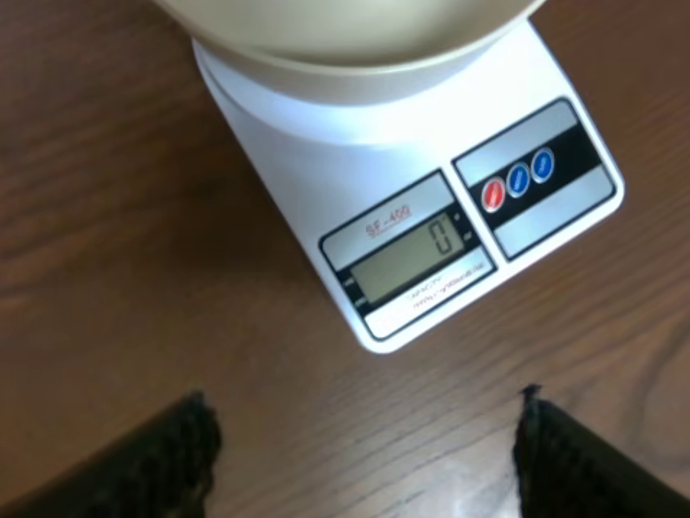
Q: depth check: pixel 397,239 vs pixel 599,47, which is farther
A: Pixel 599,47.
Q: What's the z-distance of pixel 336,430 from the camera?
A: 224mm.
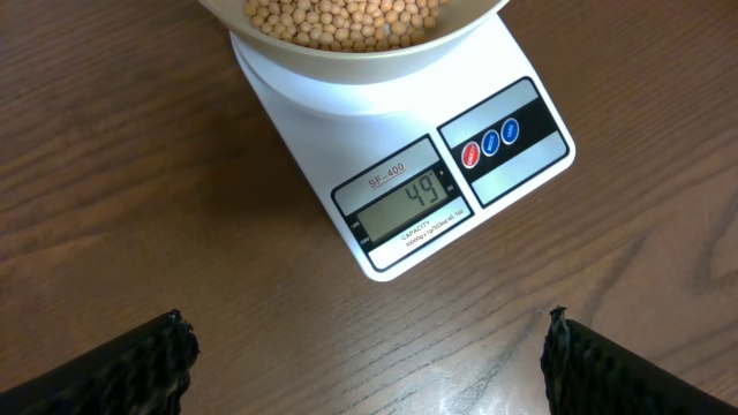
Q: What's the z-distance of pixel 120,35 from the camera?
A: 237mm.
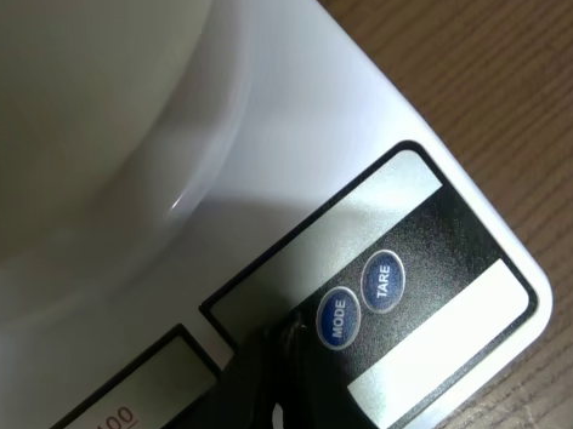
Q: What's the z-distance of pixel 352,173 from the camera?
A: 97mm.
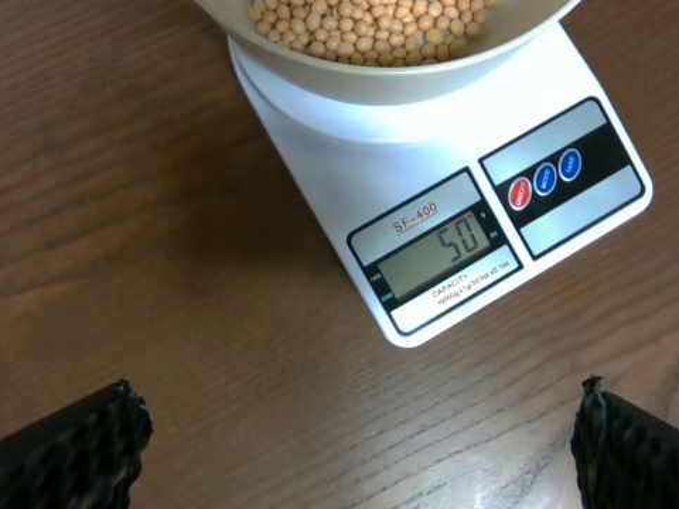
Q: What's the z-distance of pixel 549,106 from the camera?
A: 214mm.
